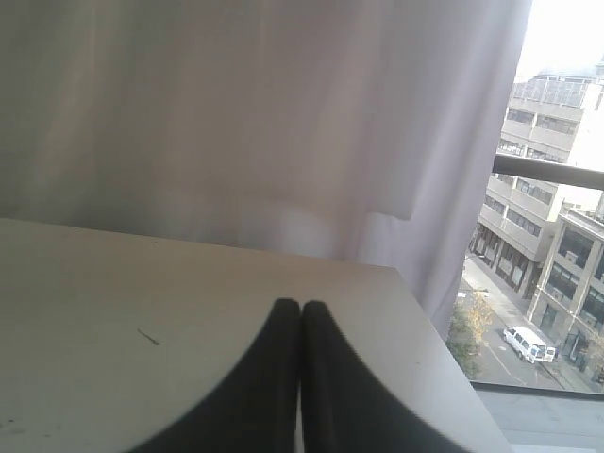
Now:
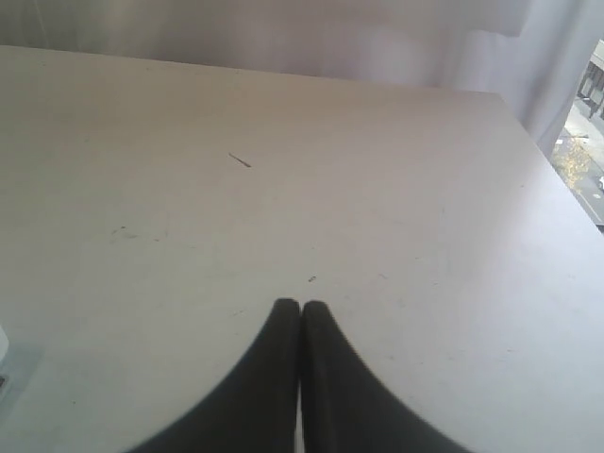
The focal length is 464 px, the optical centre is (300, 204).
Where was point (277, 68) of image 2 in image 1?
[196, 237]
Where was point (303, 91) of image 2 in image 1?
[219, 261]
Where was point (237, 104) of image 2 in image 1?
[152, 274]
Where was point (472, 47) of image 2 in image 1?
[371, 227]
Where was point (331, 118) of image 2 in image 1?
[245, 290]
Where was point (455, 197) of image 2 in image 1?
hidden
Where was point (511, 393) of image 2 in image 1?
out of view
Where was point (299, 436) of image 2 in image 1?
on the gripper
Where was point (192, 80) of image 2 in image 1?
[109, 248]
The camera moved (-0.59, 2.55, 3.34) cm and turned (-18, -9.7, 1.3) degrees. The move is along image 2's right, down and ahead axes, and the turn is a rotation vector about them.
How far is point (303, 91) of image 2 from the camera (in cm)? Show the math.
Match in image 1: (219, 261)
Lens distortion: small
Corrected for the turn = (219, 261) rotated by (18, 9.7, -1.3) degrees = (298, 115)
Shift in y = 115 - 91 = 24 px
Pixels from centre = 115 - 204 = -89 px
Depth = (focal length * move down - pixels from centre * move ahead) / shift = (464 * 2.55 - (-89) * 3.34) / 24 = (1183.2 - (-297.26)) / 24 = 1480.46 / 24 = 61.7 cm
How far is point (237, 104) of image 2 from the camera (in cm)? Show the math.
Match in image 1: (152, 274)
Lens distortion: small
Corrected for the turn = (152, 274) rotated by (18, 9.7, -1.3) degrees = (235, 129)
Shift in y = 129 - 104 = 25 px
Pixels from centre = 129 - 204 = -75 px
Depth = (focal length * move down - pixels from centre * move ahead) / shift = (464 * 2.55 - (-75) * 3.34) / 25 = (1183.2 - (-250.5)) / 25 = 1433.7 / 25 = 57.3 cm
